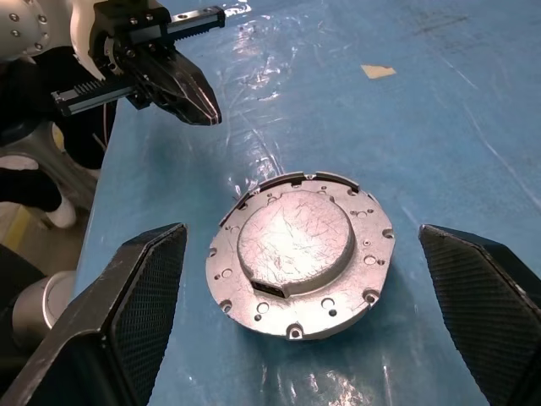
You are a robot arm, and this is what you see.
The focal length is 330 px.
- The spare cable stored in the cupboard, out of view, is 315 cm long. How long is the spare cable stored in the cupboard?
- 315 cm
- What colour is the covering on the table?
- The covering on the table is blue.
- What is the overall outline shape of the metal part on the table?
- The metal part has a round outline.
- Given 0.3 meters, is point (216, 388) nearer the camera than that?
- Yes.
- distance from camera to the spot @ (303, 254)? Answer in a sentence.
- From the viewpoint of this photo, the spot @ (303, 254) is 0.150 meters away.
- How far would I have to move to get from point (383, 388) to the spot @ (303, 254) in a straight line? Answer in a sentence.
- In the real scene, point (383, 388) and the spot @ (303, 254) are separated by 0.075 meters, point to point.
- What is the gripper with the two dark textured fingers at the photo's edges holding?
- It isn't holding anything.
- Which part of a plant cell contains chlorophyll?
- The chloroplast
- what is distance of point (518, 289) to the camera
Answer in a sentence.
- Point (518, 289) is at a depth of 0.064 meters.
